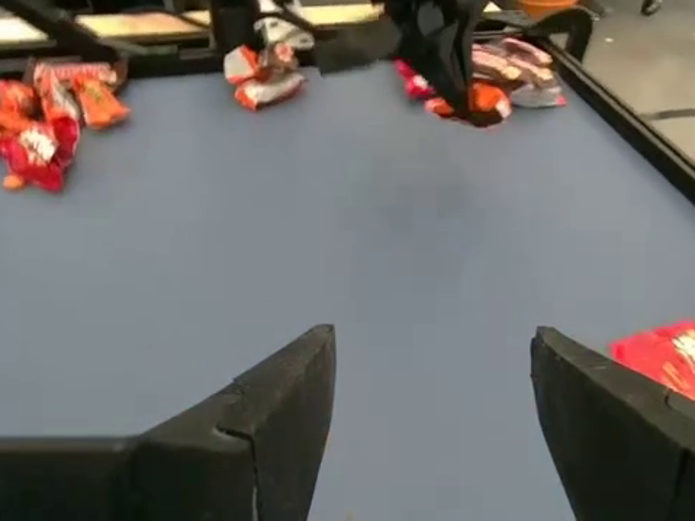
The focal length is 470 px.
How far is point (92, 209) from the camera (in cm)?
36.0
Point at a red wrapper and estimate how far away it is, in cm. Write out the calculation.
Position in the image: (36, 151)
Endpoints: (6, 136), (71, 158)
Span in pixels = √((71 - 6)² + (158 - 136)²) = 69 px
Real span ≈ 5.7 cm
Depth = focal length × real span / span in pixels = 470 × 5.7 / 69 = 38.8 cm
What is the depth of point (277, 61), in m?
0.465
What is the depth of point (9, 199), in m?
0.362
